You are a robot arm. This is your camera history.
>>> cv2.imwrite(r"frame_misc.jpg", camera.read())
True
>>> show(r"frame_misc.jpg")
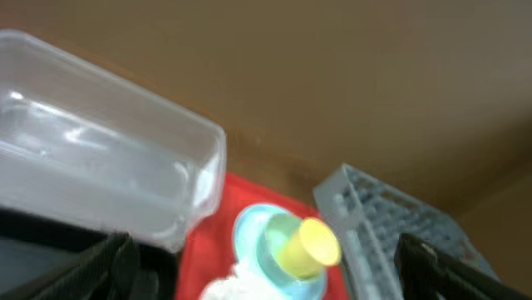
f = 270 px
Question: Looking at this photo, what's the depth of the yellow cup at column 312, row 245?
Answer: 15.7in

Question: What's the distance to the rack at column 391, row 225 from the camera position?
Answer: 27.1in

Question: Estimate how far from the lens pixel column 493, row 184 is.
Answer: 33.2in

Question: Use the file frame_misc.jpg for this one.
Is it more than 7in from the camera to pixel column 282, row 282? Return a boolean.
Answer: true

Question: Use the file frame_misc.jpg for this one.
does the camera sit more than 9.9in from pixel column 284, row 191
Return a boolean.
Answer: true

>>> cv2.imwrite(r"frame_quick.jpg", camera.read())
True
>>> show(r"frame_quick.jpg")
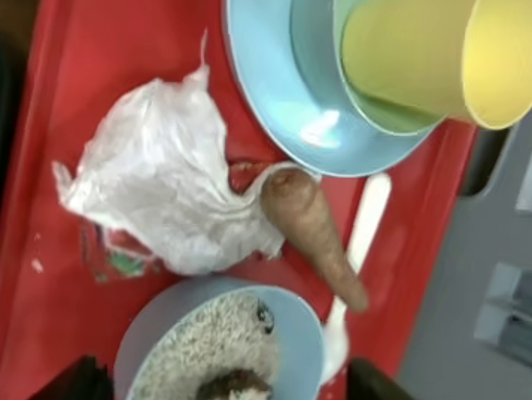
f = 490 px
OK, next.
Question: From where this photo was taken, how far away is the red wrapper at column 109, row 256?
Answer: 9.1in

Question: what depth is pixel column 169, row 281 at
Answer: 10.1in

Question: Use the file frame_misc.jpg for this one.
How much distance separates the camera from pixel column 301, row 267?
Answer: 15.6in

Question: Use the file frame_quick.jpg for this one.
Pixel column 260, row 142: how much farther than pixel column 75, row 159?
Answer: 2.2in

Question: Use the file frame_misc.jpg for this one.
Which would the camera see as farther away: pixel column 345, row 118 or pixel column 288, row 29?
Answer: pixel column 345, row 118

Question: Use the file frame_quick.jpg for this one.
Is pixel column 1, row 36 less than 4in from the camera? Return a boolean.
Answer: false

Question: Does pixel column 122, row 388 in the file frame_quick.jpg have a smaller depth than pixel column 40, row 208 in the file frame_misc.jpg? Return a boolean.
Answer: true

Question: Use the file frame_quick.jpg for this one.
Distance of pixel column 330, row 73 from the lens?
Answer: 9.2in

